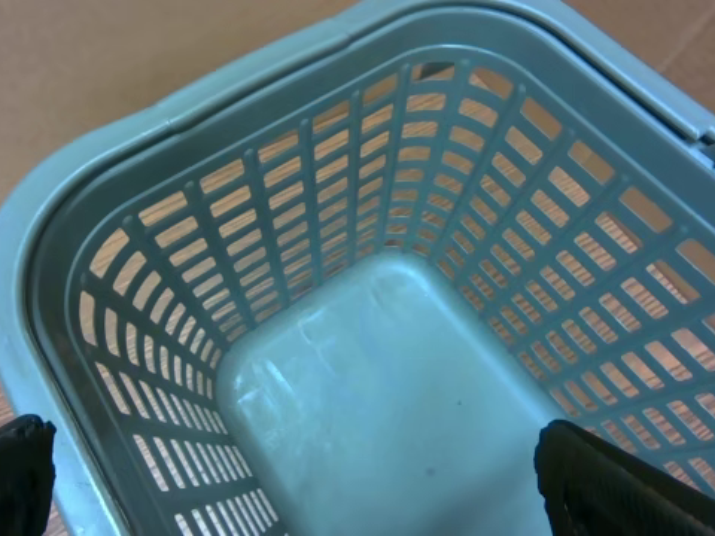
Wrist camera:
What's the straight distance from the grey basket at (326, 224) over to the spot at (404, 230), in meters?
0.107 m

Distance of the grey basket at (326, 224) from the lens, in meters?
0.354 m

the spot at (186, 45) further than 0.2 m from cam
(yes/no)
Yes

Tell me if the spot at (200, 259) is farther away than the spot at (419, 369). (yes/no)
No

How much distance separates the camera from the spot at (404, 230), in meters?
0.440 m

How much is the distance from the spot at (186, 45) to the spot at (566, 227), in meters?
0.312 m

